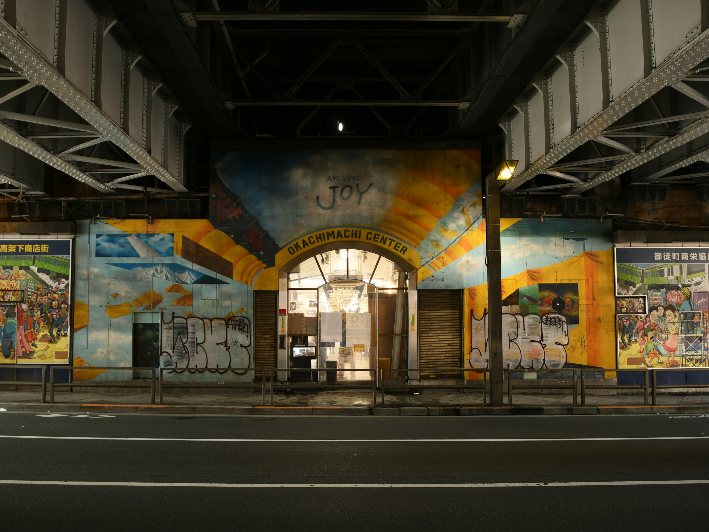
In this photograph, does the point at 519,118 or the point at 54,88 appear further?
the point at 519,118

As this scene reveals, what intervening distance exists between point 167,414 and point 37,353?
22.5 feet

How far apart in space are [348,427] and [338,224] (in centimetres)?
759

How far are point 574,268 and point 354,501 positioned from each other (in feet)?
42.9

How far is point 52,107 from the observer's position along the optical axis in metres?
11.2

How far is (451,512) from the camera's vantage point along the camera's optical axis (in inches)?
208

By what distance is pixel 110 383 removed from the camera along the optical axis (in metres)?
12.7

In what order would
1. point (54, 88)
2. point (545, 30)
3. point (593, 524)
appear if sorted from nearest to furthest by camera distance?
point (593, 524) < point (54, 88) < point (545, 30)

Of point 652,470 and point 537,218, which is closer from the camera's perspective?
point 652,470

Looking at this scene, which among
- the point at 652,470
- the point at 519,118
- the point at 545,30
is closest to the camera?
the point at 652,470

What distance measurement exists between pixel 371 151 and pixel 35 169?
10.4m

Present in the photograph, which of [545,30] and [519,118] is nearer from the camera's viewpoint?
[545,30]

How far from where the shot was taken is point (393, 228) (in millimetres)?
16108

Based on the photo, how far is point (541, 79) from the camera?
40.2 ft

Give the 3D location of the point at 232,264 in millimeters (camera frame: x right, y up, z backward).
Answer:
(-3870, 49, -15906)

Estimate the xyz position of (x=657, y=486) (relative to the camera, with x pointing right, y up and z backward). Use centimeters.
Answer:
(369, -269, -623)

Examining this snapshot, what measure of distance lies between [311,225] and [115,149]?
20.1 feet

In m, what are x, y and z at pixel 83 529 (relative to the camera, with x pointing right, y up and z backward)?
(-2.57, -2.50, -4.74)

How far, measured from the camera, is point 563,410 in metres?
12.3

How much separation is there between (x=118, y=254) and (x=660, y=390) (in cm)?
1776

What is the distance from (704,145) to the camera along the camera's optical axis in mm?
12979

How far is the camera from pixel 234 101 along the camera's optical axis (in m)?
13.7

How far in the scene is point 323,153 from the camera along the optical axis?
1612cm
